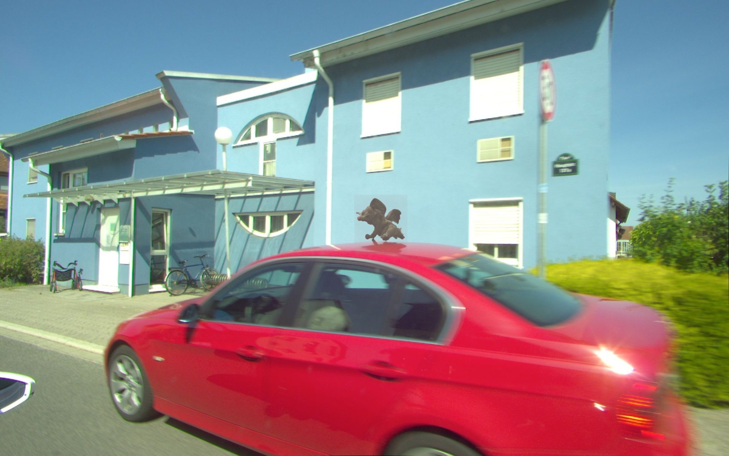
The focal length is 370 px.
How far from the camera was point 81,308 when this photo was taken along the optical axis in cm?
784

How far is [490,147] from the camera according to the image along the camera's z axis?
714 cm

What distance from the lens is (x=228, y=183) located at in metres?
7.86

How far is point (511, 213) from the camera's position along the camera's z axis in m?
6.99

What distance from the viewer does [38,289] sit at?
34.7 feet

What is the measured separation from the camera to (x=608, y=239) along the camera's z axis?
6.14 m

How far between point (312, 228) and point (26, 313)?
602cm

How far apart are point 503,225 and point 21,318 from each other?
9.07 m

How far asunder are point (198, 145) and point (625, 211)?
3113 centimetres

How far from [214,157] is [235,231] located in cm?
244

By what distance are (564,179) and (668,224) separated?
11.8ft

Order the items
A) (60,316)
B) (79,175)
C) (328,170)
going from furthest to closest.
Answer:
(79,175) → (328,170) → (60,316)

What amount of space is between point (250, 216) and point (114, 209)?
3.70 metres

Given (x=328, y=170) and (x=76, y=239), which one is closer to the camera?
(x=328, y=170)

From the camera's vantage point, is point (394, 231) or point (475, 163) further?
point (394, 231)

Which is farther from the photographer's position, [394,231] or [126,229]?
[126,229]

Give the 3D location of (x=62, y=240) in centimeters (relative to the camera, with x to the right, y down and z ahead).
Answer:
(-946, 16, 1165)

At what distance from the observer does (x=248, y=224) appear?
11.7 m

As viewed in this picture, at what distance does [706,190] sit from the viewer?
10.8 metres

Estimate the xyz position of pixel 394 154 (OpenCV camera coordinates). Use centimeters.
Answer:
(65, -169, 816)

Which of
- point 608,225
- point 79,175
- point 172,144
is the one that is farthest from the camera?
point 79,175

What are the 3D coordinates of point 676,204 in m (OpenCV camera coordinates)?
(6.77, -0.64, 8.10)

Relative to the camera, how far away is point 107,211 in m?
10.7
